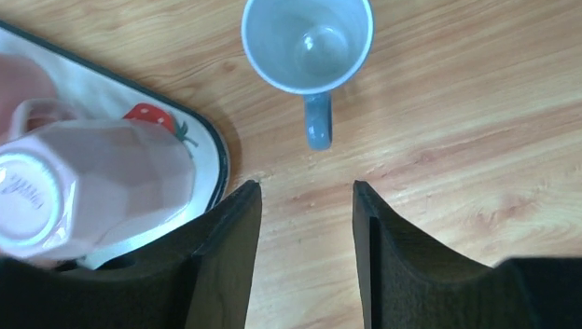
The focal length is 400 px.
Q1. Camera-to-spot at pixel (x=91, y=203) range? Answer in m.
A1. 0.213 m

Q2. What distance separates the spot at pixel (x=166, y=20) from the camera? Answer in m.
A2. 0.308 m

Q3. Could you estimate how far the spot at pixel (x=194, y=159) is from the camera? Answer in m.
A3. 0.308 m

Q4. The spot at pixel (x=311, y=218) closer than 0.2 m to the lens? (yes/no)
A4. no

Q5. I want to know how far the spot at pixel (x=191, y=145) is from the camera. Answer in m.
A5. 0.308 m

Q6. depth of the spot at pixel (x=215, y=47)
Answer in m.
A6. 0.303 m

Q7. Would you say the spot at pixel (x=421, y=152) lies more than 0.2 m from where the camera is? (yes/no)
A7. yes

